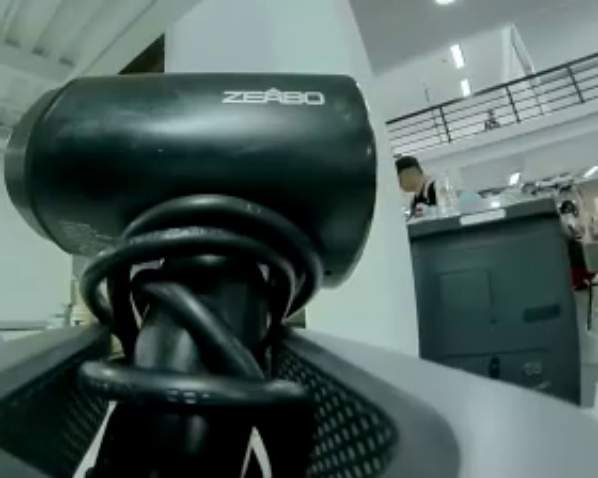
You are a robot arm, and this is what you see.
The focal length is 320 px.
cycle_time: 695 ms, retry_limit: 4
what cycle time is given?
The cycle time is 695 ms.
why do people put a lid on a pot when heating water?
A lid keeps the heat in so the water boils faster.
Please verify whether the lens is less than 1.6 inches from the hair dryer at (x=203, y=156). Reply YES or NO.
NO
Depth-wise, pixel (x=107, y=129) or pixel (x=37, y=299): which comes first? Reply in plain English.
That's pixel (x=107, y=129).
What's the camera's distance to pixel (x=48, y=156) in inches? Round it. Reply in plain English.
Roughly 3 inches from the viewpoint.
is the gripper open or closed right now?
I can't tell for sure from this view whether the gripper is open or closed.
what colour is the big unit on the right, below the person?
Dark grey
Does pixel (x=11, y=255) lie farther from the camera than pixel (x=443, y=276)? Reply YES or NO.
YES
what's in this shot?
A hair dryer with its cord wrapped around the handle is right in front of the camera, with a person, a dark grey cabinet-like unit and a railed upper level in the background.
